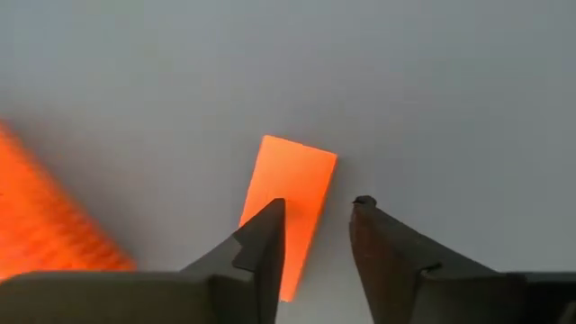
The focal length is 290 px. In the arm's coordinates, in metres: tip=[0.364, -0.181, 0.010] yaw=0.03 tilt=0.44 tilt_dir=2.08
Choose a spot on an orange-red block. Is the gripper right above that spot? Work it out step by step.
Orange-red block: pixel (294, 166)
Where the gripper would land: (317, 215)
Offset right in the picture ≈ -0.008 m
Offset up in the picture ≈ 0.018 m
Picture right, in the arm's axes = (cos(yaw), sin(yaw)) = (cos(0.03), sin(0.03)) = (1.000, 0.030)
Picture up, in the arm's axes = (-sin(yaw), cos(yaw)) = (-0.030, 1.000)
Move = offset right × picture right + offset up × picture up = -0.008 × (1.000, 0.030) + 0.018 × (-0.030, 1.000) = (-0.009, 0.018) m
New position = tip + move = (0.364, -0.181) + (-0.009, 0.018) = (0.355, -0.163) m
Distance to move = √((-0.009)² + 0.018²) = 0.02012 m
Lined up (within 0.02 m)? 0.02012 ≥ 0.02, so no
